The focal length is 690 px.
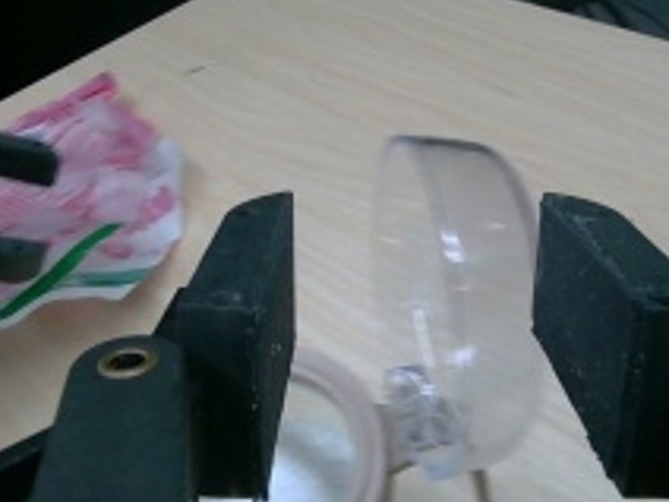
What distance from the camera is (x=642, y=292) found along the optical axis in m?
0.08

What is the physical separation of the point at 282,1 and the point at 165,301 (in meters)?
0.34

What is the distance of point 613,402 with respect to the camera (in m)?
0.08

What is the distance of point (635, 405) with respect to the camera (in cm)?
7.7

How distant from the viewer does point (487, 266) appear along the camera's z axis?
13.6 centimetres

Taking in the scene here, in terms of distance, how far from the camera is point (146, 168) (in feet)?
1.49

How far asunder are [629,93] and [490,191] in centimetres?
34.3

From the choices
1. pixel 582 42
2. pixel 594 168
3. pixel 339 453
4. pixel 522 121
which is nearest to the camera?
pixel 339 453

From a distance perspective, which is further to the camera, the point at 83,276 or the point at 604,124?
the point at 604,124

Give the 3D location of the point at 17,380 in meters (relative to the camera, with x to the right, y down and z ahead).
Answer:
(-0.158, 0.064, 0.351)

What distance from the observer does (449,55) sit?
1.629ft

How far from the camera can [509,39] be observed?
498 mm

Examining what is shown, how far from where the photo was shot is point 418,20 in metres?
0.54

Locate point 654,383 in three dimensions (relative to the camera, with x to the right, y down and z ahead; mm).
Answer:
(35, 15, 75)

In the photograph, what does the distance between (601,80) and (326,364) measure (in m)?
0.33

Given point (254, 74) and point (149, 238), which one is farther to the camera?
point (254, 74)

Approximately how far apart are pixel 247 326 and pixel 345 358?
259 mm

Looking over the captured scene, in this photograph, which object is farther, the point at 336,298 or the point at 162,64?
the point at 162,64

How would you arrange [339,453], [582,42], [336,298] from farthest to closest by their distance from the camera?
[582,42] → [336,298] → [339,453]

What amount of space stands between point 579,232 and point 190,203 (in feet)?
1.17

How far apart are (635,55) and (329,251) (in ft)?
0.87

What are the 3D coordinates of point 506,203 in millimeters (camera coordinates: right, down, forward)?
(36, -10, 140)

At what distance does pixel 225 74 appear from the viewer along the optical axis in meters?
0.53
